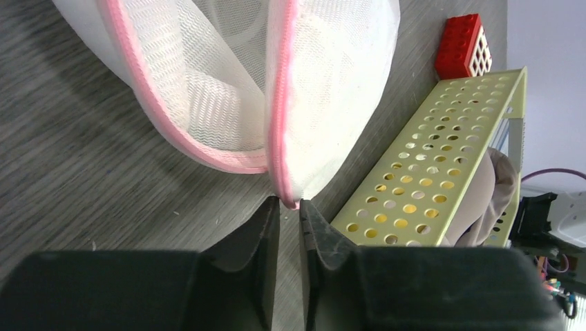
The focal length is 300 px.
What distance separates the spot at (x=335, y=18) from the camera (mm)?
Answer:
126 mm
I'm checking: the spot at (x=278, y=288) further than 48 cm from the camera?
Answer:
Nope
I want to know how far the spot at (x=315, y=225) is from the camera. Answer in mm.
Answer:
102 mm
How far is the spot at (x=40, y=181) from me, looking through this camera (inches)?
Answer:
4.3 in
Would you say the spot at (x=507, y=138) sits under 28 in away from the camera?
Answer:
Yep
